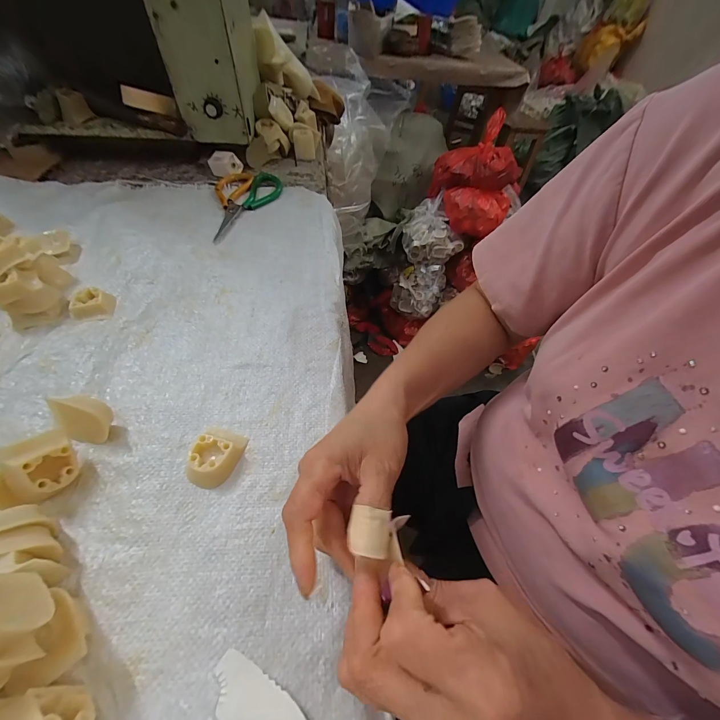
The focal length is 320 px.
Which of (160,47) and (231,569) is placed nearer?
(231,569)

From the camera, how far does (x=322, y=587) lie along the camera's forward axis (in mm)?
220

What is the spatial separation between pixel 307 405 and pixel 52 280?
340mm

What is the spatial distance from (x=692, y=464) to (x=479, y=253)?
22.4 centimetres

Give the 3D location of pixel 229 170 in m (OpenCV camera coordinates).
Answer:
(-0.222, -0.322, 0.545)

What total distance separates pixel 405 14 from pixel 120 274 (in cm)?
166.0

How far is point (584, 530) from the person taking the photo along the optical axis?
205 mm

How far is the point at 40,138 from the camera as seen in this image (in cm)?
53.1

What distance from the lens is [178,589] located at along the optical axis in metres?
0.216

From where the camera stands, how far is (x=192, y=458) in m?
0.251

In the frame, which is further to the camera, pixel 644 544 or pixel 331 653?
pixel 331 653

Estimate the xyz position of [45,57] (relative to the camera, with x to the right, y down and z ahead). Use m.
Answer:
(-0.559, -0.539, 0.569)

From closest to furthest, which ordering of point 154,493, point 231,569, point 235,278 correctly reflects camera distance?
point 231,569, point 154,493, point 235,278

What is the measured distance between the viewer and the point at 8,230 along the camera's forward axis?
422mm

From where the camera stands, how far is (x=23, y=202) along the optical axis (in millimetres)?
468

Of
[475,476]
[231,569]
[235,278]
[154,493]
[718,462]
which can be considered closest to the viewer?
[718,462]

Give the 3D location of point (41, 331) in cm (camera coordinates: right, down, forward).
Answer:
(-33.5, -3.0, 33.6)

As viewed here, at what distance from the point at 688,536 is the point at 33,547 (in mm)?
373

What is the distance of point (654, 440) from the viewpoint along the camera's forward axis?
0.590 feet

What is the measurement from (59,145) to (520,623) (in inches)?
33.92

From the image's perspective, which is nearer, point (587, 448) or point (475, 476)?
point (587, 448)

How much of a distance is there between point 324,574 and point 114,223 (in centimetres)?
51.8

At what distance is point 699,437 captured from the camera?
0.167 metres
